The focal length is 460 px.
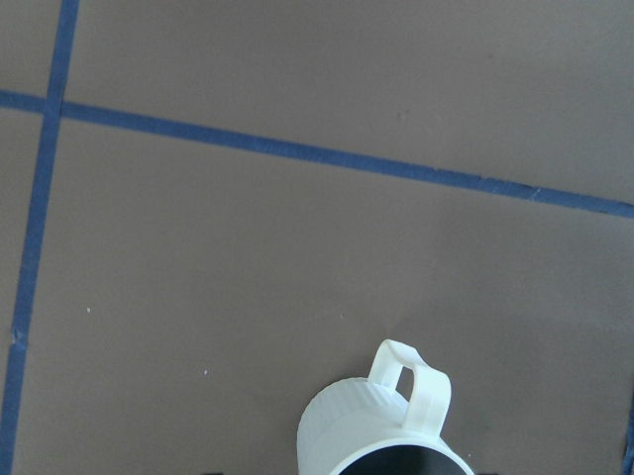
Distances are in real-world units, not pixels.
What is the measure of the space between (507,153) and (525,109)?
0.032 metres

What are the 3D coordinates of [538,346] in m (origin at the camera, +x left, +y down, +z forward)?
(-0.145, 0.070, 0.303)

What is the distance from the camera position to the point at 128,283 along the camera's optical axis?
0.274m

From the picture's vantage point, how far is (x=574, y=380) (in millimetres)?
305

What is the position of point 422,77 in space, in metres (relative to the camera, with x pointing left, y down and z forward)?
(-0.066, -0.103, 0.291)

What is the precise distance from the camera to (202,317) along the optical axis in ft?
0.916

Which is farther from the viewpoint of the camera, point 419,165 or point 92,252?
point 419,165

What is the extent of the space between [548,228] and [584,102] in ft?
0.285

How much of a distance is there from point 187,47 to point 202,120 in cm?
4.4

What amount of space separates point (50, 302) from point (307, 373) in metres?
0.159

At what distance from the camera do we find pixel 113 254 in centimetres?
27.3

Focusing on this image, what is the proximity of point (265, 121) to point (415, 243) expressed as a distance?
0.121m

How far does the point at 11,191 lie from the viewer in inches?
10.48

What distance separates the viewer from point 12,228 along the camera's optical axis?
0.267m

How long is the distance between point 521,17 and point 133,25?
24.3 centimetres

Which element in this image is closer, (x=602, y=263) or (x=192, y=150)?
(x=192, y=150)

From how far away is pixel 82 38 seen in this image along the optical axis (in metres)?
0.269

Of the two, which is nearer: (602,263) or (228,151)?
(228,151)

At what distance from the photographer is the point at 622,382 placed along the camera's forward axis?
1.013 ft

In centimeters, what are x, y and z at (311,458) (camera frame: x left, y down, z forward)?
(0.3, 10.9, 22.9)

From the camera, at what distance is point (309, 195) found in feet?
0.936
